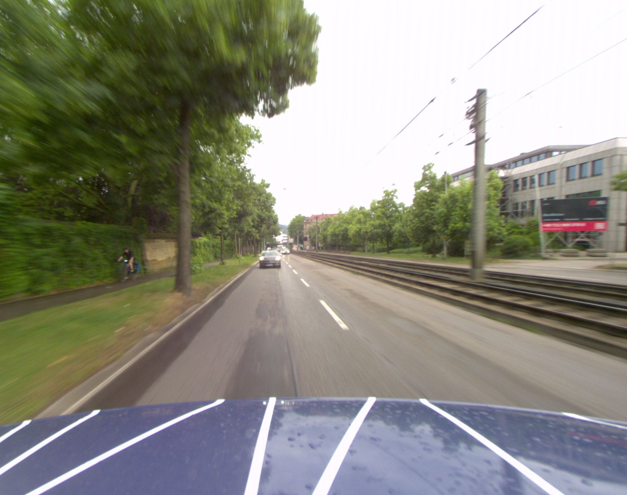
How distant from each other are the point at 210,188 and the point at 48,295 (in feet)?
24.5

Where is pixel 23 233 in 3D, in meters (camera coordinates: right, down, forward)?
(-8.81, -0.43, 7.75)

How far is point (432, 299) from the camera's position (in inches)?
344

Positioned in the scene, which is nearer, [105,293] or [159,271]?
[105,293]

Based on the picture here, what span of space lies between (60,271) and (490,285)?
15.3m

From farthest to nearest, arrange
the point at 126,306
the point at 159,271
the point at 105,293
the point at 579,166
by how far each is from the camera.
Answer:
the point at 579,166
the point at 159,271
the point at 105,293
the point at 126,306

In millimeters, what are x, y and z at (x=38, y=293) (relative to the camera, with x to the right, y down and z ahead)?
(-8617, 1451, 8029)

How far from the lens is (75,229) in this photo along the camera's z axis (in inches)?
407

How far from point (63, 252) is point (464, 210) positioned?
3414cm

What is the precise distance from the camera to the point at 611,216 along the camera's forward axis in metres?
34.2

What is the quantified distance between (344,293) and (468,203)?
2651 centimetres

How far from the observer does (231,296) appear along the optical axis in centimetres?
992

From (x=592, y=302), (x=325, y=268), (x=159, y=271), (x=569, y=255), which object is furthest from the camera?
(x=569, y=255)

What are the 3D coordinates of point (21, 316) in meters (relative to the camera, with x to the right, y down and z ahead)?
(-7.17, 1.69, 6.24)

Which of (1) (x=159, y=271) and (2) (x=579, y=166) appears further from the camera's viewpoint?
(2) (x=579, y=166)

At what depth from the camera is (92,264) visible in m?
10.8

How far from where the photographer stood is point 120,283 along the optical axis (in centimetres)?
1206

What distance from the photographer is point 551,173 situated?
40934 mm

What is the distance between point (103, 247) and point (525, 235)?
146ft

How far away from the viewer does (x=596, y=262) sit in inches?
1047

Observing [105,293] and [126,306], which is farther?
[105,293]

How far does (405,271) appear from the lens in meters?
18.1

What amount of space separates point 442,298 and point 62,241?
12927mm
